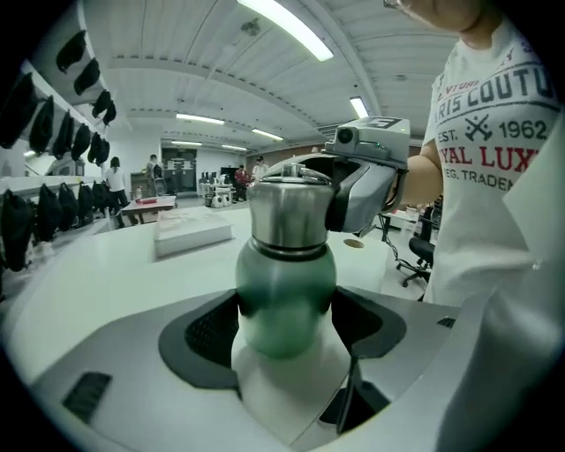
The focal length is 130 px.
Q1. How far away does the white box at x=190, y=233 sit from the point where this was shot?
A1. 23.5 centimetres

Q2. distance camera the steel lid at x=290, y=213
A2. 7.1 centimetres

Q3. For this image, is the camera closer to pixel x=283, y=106 or not, when compared with pixel x=297, y=264? Yes or no?
A3. no

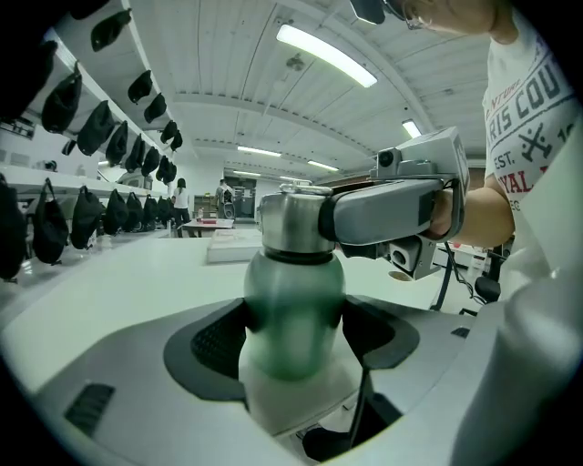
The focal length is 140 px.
Q4. How far away does the bottle at x=294, y=299 sit from the point where this was shot?
A4. 7.6 centimetres

Q5. distance camera pixel x=398, y=276
A5. 26.7 centimetres

Q6. For this image, is the camera closer to pixel x=287, y=308 or not, when compared with pixel x=387, y=296? Yes or no?
A6. yes

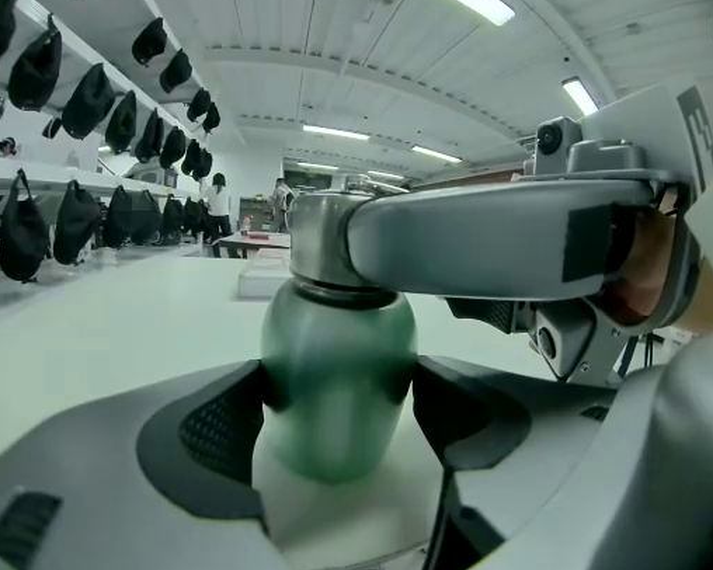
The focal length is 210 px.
Q7. How far away does the pale green bottle at x=338, y=378 sit from the point where this was shot?
A7. 8.3 centimetres

Q8. distance camera pixel x=214, y=336
A8. 19.9 centimetres

Q9. For this image, is the camera closer to pixel x=214, y=114 or not, when compared with pixel x=465, y=253? Yes or no?
A9. no

